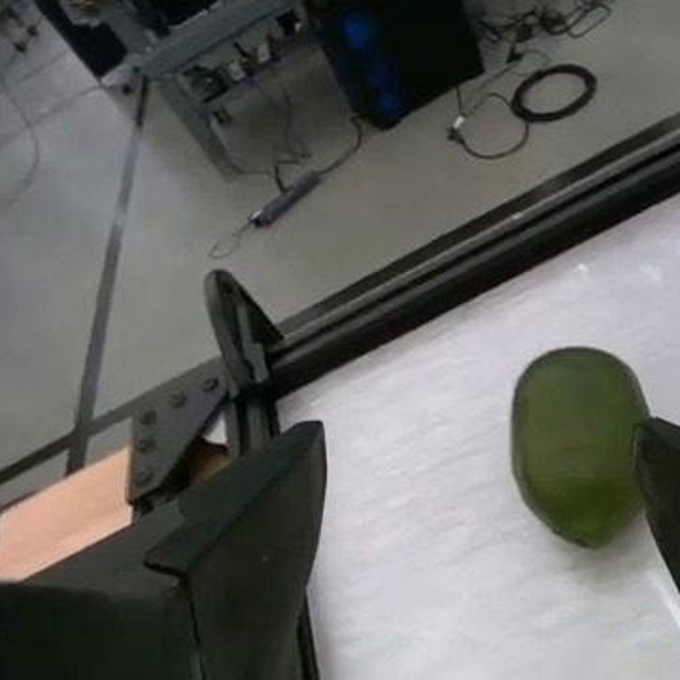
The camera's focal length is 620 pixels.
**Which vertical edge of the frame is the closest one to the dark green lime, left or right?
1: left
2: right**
2: right

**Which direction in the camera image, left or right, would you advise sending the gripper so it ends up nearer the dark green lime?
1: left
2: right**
2: right

